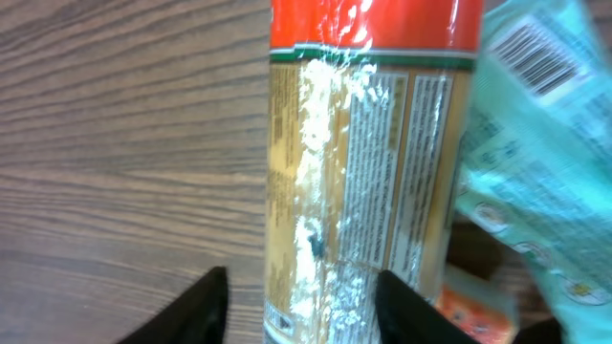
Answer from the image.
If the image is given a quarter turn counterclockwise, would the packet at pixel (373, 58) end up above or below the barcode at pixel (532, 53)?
Below.
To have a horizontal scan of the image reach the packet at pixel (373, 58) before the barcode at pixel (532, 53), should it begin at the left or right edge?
Left.
